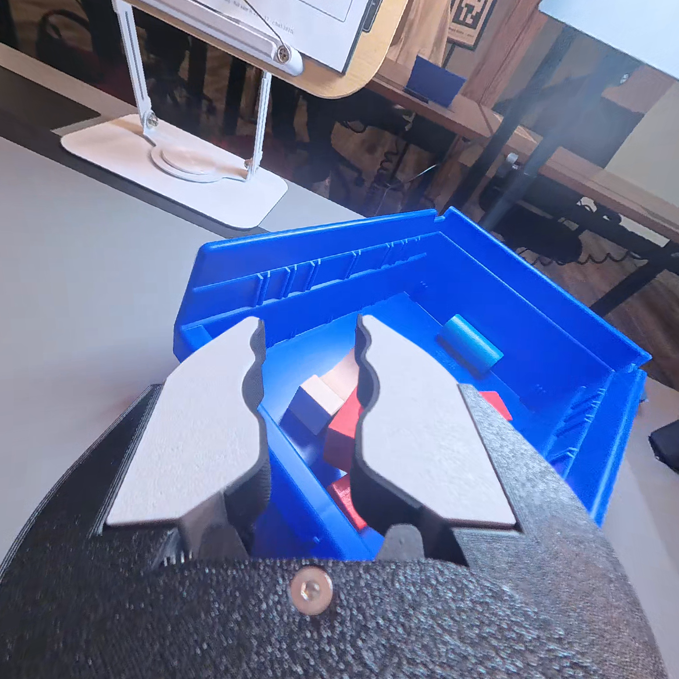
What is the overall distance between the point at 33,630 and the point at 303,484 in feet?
0.430

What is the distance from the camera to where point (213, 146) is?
472 mm

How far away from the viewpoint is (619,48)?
14.32 inches

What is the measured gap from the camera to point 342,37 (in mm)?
295

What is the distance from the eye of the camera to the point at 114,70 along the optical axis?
1.744 meters

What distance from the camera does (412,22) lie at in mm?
1548

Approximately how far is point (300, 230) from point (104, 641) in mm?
213

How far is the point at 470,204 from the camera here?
218.1 centimetres

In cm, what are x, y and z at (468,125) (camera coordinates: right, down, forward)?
(46.7, -79.6, 136.7)

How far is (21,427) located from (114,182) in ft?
0.912

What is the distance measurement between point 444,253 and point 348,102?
1524mm

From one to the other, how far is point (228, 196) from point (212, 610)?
0.433 metres

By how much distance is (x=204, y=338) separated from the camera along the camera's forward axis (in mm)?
203

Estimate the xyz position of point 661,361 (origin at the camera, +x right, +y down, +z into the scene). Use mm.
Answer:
(2128, 143, 2558)

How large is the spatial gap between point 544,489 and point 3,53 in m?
0.725

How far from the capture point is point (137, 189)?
356 mm

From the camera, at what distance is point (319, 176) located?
7.002 feet

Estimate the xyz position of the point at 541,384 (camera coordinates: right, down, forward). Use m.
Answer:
(0.192, 0.043, 0.358)

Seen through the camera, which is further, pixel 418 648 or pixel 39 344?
pixel 39 344

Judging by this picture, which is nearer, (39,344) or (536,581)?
(536,581)
